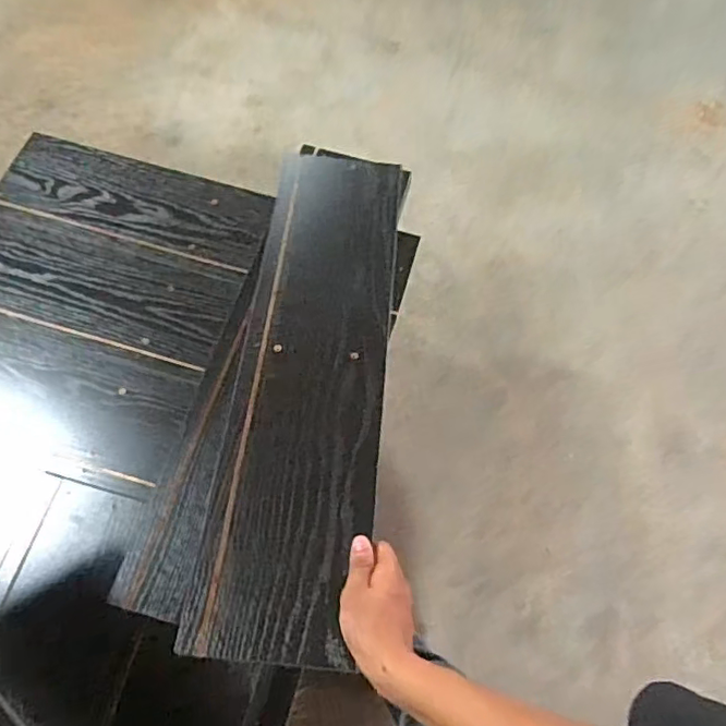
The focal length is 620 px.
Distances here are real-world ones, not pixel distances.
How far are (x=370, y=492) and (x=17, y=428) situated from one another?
50.1cm

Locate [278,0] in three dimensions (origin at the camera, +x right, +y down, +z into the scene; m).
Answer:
(-0.260, -1.115, 1.901)

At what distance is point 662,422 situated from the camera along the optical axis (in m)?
1.42

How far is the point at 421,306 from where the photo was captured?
1560 mm

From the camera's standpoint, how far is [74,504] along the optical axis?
2.614 feet

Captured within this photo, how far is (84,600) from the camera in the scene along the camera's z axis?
74.3cm

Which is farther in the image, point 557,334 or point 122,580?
point 557,334

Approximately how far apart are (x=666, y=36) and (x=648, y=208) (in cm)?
49.7

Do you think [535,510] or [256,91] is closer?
[535,510]

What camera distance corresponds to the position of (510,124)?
168.2 centimetres

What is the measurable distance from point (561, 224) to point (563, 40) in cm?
64.5

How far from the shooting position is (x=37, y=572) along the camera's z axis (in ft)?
2.49

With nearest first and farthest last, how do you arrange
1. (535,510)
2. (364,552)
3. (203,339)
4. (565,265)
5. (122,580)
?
(364,552) → (122,580) → (203,339) → (535,510) → (565,265)

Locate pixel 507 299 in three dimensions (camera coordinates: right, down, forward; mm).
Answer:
(362, -160, 1547)

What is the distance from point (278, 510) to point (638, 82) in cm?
162.2

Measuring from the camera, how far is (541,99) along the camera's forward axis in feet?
5.54

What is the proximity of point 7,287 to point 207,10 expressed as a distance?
4.468 ft

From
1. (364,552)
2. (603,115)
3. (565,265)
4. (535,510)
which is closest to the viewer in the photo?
(364,552)

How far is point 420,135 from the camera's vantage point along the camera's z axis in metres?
1.72

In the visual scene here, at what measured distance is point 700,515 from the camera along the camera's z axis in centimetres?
135.0

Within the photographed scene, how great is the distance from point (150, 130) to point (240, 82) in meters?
0.30

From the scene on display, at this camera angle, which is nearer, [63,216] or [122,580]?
[122,580]

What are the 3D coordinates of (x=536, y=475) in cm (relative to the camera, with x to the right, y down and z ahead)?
(39.5, 25.6, 140.3)
